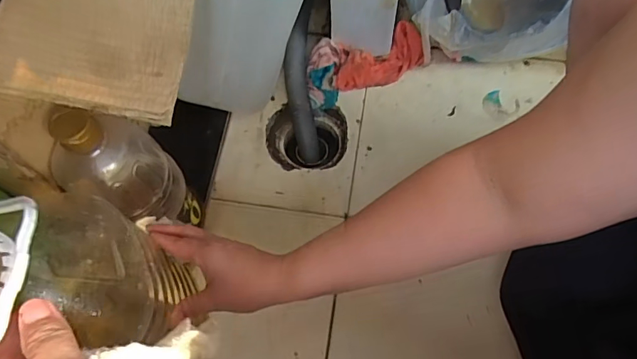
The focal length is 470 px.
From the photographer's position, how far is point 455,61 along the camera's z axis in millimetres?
713

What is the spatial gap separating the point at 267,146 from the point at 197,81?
137mm

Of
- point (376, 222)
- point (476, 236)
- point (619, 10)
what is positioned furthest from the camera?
point (376, 222)

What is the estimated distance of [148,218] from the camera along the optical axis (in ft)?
1.583

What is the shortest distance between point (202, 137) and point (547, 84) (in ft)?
1.689

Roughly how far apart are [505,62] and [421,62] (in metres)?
0.126

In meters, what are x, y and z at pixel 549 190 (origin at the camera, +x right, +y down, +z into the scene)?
(0.159, 0.008, 0.320)

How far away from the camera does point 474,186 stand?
0.362 meters

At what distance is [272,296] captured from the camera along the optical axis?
0.415 meters

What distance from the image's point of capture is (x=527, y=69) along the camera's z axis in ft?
2.345

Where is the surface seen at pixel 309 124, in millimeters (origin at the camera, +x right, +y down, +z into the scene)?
(-14, -83, 704)

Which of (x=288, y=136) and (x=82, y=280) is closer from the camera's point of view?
(x=82, y=280)

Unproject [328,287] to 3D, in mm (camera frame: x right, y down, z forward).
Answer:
(9, 97, 417)

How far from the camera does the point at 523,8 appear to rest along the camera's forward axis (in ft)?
2.107

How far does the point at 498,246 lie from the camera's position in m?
0.366

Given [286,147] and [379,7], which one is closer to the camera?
[379,7]

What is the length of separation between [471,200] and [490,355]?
0.979 ft

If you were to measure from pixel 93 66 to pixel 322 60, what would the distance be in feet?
1.292

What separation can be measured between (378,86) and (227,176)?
26.8cm

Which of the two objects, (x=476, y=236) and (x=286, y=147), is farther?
(x=286, y=147)

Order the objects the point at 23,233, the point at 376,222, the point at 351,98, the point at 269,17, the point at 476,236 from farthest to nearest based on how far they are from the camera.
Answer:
1. the point at 351,98
2. the point at 269,17
3. the point at 376,222
4. the point at 476,236
5. the point at 23,233

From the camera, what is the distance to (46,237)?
1.051 feet

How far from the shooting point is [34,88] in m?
0.331
